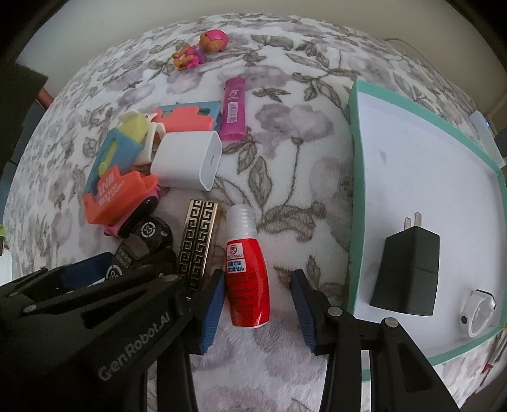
[request] Is pulling the red bottle at (247, 269) to the left in the photo a way to move it away from the black charger?
a) yes
b) no
[reply] a) yes
[request] If the image were rotated 90 degrees clockwise, would the red bottle at (247, 269) be above or below the black charger?
a) below
b) above
[reply] b) above
[request] If the photo were rotated a quarter turn clockwise, would the teal tray at (357, 189) end up nearer the bottom or top?
a) bottom
b) top
[reply] a) bottom
[request] Does the part of the teal tray at (357, 189) lie within pixel columns 0 to width / 2?
a) no
b) yes
[reply] a) no
